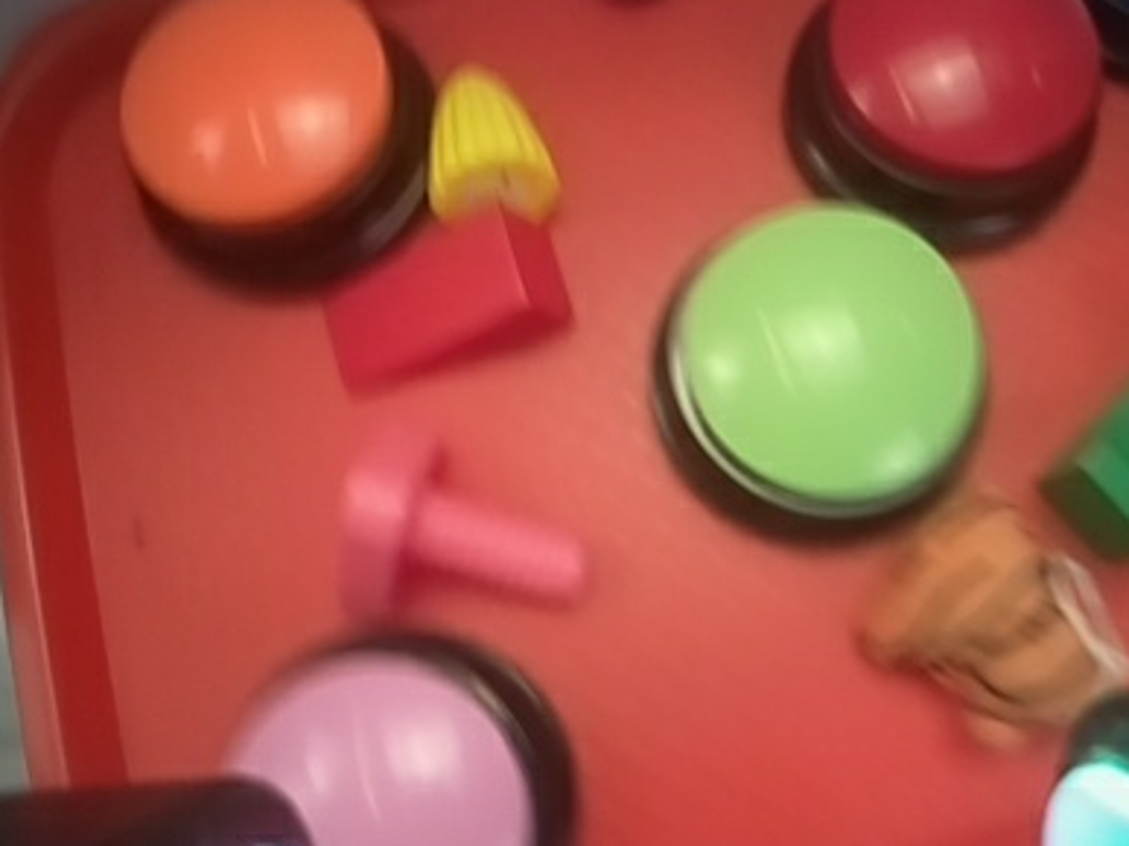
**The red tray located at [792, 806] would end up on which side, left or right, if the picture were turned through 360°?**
right

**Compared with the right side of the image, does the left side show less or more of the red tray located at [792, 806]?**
less

